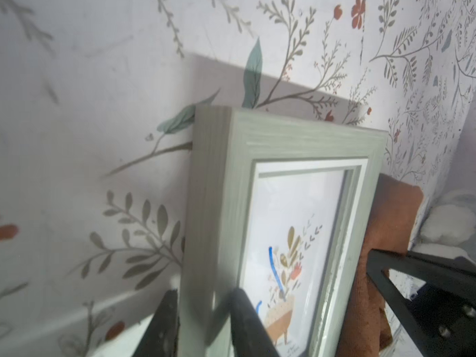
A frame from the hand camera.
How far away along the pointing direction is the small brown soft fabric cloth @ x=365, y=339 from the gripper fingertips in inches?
Approx. 1.6 inches.
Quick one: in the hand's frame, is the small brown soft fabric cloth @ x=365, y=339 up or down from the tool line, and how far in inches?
Offset is 3.9 inches down.
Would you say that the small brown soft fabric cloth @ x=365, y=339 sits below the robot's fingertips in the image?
Yes.
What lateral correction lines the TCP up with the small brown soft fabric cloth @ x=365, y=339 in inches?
4.7 inches to the right or so.
